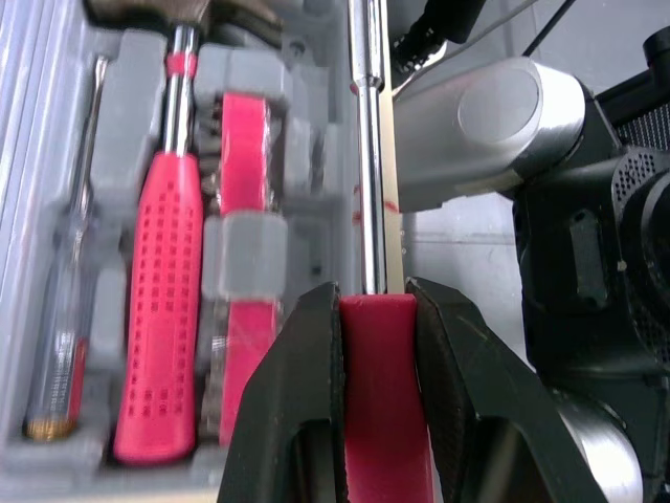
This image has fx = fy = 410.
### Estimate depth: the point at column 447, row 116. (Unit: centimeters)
29.8 cm.

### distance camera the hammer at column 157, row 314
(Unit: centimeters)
13.2 cm.

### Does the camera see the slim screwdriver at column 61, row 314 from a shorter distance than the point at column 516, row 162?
Yes.

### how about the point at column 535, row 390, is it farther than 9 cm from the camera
No.

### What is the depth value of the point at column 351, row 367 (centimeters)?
8.5 cm.

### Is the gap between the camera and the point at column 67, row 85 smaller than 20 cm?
Yes.

